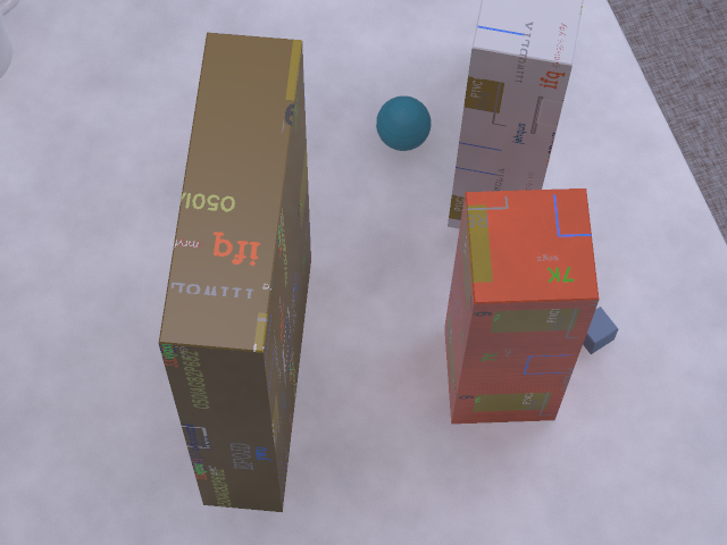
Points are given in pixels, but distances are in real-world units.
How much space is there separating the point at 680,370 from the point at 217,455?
34.0cm

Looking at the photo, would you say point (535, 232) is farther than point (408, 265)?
No

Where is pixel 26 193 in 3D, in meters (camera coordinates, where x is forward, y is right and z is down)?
(1.139, -0.243, -0.057)

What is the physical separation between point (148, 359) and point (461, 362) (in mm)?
237

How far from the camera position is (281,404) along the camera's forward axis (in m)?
0.942

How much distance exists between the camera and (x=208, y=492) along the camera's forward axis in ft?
3.327

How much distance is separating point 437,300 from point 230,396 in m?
0.292

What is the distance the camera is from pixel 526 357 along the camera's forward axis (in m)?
0.962

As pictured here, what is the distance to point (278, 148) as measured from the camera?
0.833 metres

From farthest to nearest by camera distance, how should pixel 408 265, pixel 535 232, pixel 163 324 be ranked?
pixel 408 265, pixel 535 232, pixel 163 324

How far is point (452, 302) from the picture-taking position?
1.024 meters

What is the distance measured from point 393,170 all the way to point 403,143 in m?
0.027

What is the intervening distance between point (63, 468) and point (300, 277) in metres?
0.207

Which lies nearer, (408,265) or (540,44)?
(540,44)

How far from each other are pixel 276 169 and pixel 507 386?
259mm

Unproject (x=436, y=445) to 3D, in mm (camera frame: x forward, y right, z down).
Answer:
(1063, 49, 116)

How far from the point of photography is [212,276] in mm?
801

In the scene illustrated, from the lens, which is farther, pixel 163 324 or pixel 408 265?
pixel 408 265

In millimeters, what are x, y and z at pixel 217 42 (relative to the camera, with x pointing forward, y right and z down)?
(860, -79, -125)

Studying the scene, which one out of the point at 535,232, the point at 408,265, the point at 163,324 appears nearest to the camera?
the point at 163,324

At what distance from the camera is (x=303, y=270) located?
104.5 cm

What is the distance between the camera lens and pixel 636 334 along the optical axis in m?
1.099

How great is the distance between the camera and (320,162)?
1.152 metres
